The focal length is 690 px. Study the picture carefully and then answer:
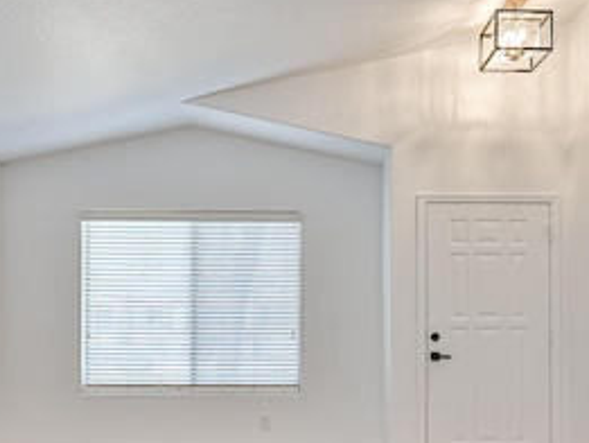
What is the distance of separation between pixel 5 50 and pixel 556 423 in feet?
13.5

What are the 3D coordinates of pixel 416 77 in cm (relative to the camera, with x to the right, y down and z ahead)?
(87, -98, 507)

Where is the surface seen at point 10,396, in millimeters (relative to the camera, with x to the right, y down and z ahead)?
(-2279, 1414, 5411)

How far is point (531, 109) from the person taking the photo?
500 centimetres

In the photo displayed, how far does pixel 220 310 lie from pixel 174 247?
630mm

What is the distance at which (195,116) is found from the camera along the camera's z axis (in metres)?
5.35

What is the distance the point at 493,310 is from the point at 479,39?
6.11 ft

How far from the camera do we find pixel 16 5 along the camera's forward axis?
3180mm

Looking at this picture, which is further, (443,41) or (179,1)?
(443,41)

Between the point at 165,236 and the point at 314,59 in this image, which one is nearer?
the point at 314,59

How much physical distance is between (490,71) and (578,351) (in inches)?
79.6

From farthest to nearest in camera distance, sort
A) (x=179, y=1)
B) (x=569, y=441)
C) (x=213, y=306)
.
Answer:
(x=213, y=306) → (x=569, y=441) → (x=179, y=1)

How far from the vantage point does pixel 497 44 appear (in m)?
4.30

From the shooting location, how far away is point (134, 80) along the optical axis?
172 inches

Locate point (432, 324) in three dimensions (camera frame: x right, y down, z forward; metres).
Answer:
(0.98, 0.74, 4.80)

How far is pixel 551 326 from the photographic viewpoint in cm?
480

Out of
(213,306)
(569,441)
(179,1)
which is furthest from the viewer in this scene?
(213,306)

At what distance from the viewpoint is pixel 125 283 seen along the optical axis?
5574 millimetres

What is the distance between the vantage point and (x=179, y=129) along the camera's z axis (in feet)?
18.8

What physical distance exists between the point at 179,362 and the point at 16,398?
1.33 m

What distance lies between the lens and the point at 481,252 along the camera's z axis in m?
4.89

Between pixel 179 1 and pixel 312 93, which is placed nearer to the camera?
pixel 179 1

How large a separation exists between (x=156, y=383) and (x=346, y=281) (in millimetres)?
1734
